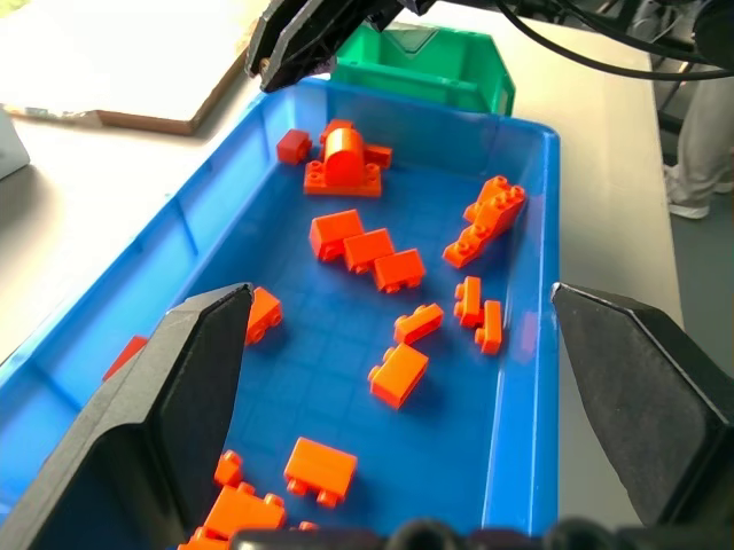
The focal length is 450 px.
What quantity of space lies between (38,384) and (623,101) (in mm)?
603

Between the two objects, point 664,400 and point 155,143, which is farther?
point 155,143

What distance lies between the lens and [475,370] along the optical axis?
26.3 cm

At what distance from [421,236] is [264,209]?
0.394ft

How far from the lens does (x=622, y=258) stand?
13.42 inches

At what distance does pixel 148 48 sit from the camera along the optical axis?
0.487 metres

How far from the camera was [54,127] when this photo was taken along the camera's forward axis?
406 millimetres

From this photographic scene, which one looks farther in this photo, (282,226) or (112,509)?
(282,226)

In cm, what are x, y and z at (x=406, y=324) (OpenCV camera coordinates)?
(2.3, 2.8, 26.5)

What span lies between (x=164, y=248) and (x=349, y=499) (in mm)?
170

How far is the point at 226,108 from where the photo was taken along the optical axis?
0.444m

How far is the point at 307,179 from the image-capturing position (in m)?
0.357

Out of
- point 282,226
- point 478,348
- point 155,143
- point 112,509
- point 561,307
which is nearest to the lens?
point 112,509

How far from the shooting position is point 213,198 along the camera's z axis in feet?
0.991

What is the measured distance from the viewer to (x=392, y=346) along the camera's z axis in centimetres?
27.0

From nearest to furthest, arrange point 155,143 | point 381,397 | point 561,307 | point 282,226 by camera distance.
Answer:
point 561,307 → point 381,397 → point 282,226 → point 155,143

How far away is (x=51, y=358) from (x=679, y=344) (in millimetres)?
231

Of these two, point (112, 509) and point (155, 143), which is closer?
point (112, 509)

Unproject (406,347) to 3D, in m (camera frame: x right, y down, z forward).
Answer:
(0.022, 0.039, 0.252)

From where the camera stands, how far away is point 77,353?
0.703 ft

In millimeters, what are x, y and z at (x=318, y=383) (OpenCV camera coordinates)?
(-27, 59, 252)

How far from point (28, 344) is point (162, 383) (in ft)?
0.583

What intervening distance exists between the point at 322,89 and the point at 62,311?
0.261m
